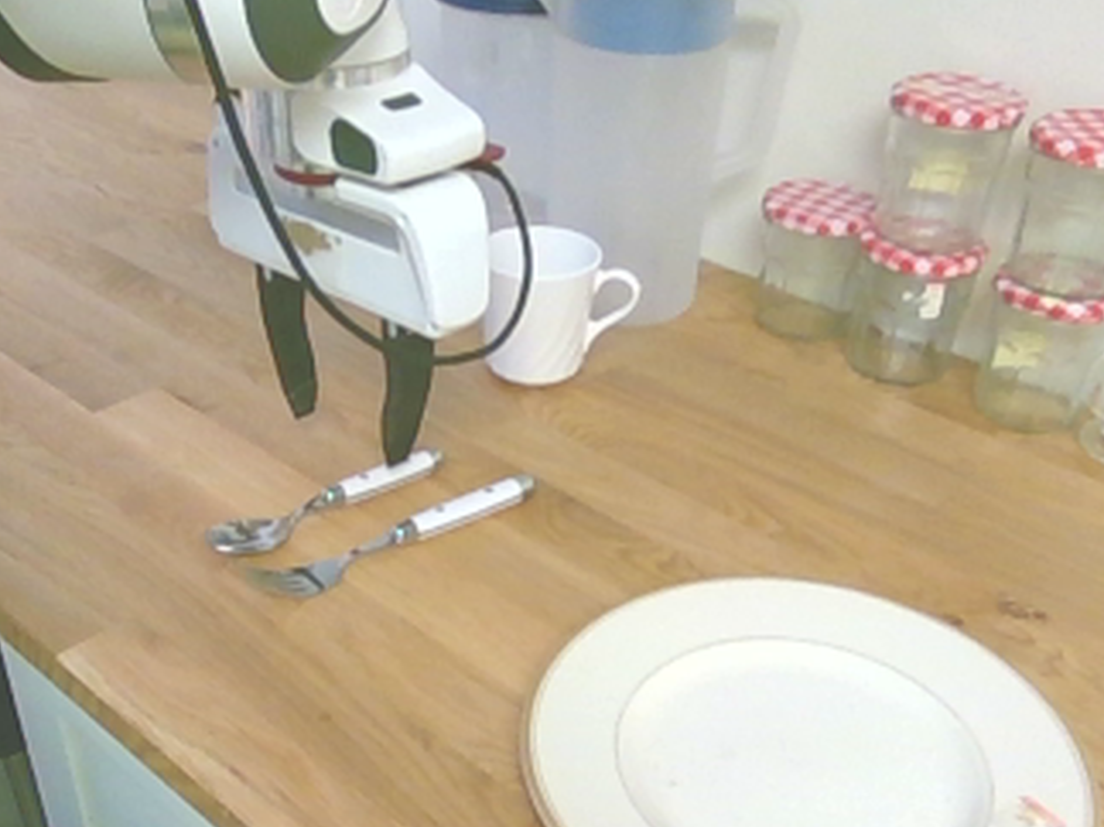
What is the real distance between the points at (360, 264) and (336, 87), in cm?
9.0
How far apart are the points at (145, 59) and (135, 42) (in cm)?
0.9
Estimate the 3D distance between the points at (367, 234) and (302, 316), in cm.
11.4
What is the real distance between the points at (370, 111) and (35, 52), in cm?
15.4
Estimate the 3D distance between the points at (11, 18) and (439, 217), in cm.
20.6
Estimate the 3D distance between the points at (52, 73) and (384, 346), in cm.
21.2
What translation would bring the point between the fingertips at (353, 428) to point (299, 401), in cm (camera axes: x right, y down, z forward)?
-3.4, -1.9, 1.5
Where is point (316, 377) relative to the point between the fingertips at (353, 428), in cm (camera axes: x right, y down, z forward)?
-2.4, -3.3, 1.6
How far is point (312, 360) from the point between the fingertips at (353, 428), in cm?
5.0
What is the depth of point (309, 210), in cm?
71.6
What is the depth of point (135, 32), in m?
0.560
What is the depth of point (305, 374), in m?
0.812
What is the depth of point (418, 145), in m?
0.635
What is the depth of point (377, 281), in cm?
69.5
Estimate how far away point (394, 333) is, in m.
0.714
